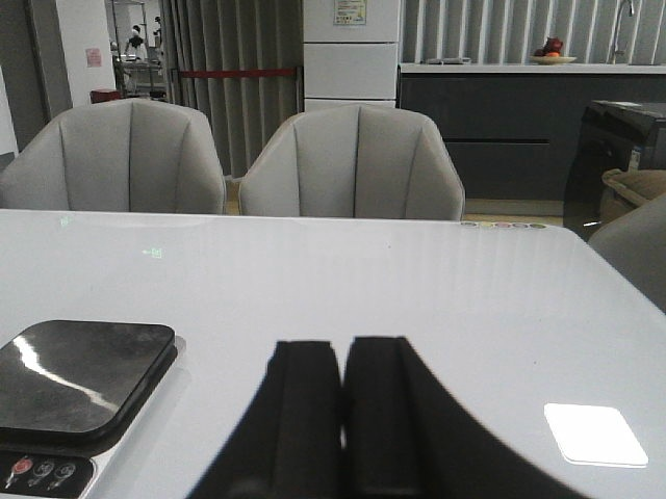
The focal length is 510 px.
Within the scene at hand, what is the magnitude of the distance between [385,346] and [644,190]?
158.8 cm

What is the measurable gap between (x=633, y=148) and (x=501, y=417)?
1.607 meters

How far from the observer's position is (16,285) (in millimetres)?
639

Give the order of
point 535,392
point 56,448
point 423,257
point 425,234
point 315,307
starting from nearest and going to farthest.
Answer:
point 56,448 → point 535,392 → point 315,307 → point 423,257 → point 425,234

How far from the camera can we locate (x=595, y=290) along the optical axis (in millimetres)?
624

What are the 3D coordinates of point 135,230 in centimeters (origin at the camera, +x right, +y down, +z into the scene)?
(-31.3, -1.2, 83.0)

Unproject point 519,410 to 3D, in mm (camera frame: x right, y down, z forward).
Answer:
(154, 140, 419)

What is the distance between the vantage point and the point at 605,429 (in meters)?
0.398

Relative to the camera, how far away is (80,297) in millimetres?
608

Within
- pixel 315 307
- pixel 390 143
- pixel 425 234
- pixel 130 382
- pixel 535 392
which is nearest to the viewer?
pixel 130 382

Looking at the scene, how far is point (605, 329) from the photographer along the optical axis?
54.0cm

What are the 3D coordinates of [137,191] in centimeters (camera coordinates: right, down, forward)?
(-45.3, -10.8, 121.5)

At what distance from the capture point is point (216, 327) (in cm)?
53.8

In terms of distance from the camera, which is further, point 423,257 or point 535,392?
point 423,257

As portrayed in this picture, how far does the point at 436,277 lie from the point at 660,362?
0.256 metres

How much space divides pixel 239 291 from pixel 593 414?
0.389 m

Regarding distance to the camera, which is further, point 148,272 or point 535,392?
point 148,272

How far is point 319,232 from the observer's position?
823 millimetres

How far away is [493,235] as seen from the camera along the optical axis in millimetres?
802

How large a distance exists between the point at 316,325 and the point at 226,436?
0.586ft

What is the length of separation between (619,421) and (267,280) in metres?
0.402

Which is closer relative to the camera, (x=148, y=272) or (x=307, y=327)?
(x=307, y=327)

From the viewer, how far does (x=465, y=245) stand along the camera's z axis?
0.761 meters
